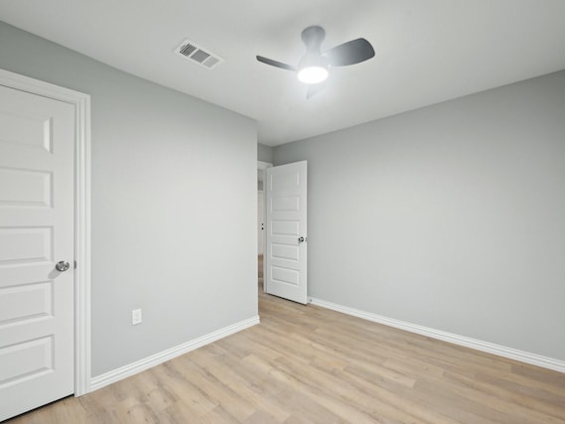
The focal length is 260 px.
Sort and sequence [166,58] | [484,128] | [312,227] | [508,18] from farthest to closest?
[312,227] > [484,128] > [166,58] > [508,18]

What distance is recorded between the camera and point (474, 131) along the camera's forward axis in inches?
106

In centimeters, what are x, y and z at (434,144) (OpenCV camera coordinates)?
(168, -75, 294)

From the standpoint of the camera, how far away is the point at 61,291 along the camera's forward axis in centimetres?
183

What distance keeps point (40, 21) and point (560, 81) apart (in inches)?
156

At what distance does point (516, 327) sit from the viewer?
246cm

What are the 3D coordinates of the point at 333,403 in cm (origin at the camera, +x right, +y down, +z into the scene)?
(36, 136, 186)

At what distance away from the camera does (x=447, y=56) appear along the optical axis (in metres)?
2.05

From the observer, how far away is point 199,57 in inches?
79.9

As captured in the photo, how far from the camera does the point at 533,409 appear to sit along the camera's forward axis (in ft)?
6.03

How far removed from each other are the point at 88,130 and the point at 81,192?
1.54 feet

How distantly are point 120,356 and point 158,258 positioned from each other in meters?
0.82

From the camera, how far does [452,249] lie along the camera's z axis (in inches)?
111

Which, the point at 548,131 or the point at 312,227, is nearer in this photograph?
the point at 548,131

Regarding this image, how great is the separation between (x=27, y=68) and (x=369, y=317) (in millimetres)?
4009

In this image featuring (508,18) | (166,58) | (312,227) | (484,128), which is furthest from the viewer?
(312,227)

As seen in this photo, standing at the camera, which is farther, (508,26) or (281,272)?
(281,272)

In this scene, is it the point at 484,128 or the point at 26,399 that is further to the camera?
the point at 484,128

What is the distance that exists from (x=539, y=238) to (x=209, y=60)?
3.23m

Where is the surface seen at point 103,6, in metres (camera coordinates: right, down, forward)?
(-1.06, -1.21, 1.53)

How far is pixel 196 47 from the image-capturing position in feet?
6.25

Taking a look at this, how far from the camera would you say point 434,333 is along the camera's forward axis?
290 centimetres

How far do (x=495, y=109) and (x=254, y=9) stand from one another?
8.05 feet
